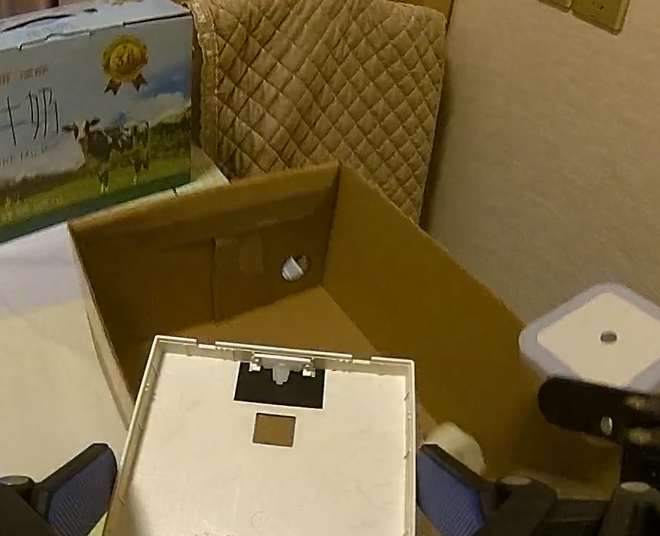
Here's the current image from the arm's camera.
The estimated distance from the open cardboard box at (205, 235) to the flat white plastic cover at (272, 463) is 25.7 centimetres.
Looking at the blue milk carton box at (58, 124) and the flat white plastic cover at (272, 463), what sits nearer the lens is the flat white plastic cover.
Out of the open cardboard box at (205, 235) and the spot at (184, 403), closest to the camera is the spot at (184, 403).
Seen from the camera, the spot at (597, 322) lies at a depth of 21.3 centimetres.
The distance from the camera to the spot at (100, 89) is 46.3 centimetres.
